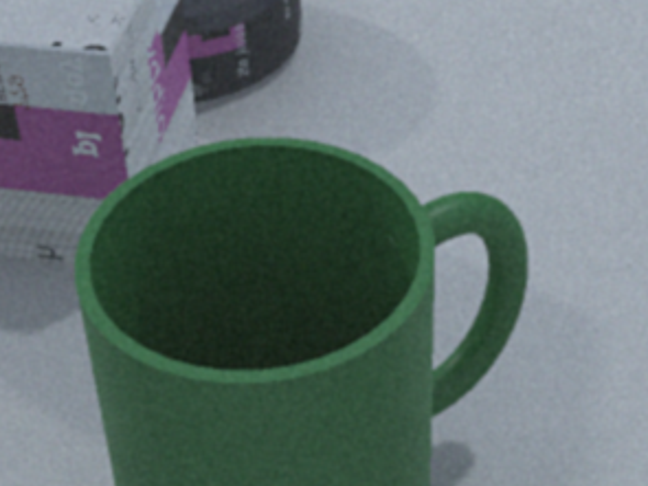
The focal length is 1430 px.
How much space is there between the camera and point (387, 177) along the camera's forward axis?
307 millimetres

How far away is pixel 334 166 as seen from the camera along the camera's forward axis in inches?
12.42

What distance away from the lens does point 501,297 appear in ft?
1.139

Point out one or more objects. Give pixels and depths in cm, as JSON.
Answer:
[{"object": "mug", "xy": [302, 456], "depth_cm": 28.1}]

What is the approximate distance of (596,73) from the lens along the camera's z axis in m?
0.497

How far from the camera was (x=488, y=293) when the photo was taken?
0.350 meters
